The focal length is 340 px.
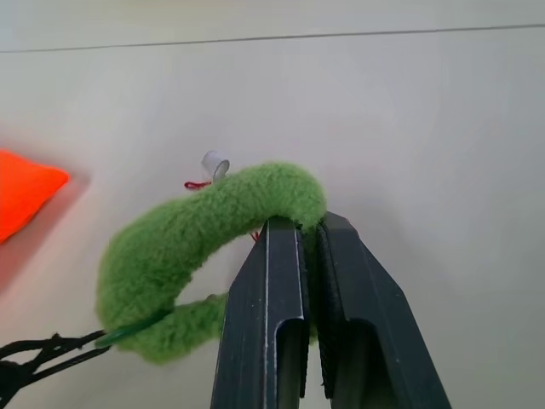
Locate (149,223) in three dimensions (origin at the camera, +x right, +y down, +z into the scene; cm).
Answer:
(-3.1, 0.5, 8.7)

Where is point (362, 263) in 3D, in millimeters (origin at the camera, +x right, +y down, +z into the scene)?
(19, 12, 68)

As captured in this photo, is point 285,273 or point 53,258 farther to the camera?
point 53,258

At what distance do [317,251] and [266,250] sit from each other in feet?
0.042

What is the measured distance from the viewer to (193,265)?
3.46 inches

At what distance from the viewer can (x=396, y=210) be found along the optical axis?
143 mm

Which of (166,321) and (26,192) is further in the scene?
(26,192)

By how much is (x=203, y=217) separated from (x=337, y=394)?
0.050 meters

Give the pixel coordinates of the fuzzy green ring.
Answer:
(196, 221)

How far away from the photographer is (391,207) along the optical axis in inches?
5.69

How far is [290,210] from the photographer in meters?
0.085

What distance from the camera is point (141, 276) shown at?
0.086 meters

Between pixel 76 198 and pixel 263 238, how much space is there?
0.527 feet

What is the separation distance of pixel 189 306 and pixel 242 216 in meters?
0.031

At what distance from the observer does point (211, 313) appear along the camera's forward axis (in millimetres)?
91

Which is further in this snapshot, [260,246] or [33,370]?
[33,370]

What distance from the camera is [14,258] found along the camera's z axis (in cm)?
18.1

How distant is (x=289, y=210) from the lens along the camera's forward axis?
0.279 ft
